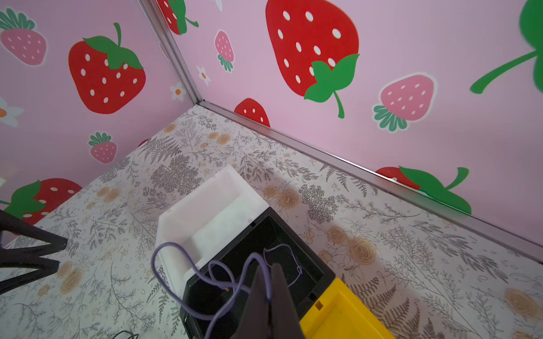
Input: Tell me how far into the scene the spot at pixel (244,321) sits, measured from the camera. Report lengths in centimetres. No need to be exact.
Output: 6 centimetres.
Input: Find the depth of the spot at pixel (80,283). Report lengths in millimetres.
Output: 375 millimetres.
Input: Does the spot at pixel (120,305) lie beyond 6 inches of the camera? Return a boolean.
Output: True
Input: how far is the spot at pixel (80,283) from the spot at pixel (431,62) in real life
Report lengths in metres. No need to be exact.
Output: 0.65 metres.
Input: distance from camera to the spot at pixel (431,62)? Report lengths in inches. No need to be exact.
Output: 10 inches.
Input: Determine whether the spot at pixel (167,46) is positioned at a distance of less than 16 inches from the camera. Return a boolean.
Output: False
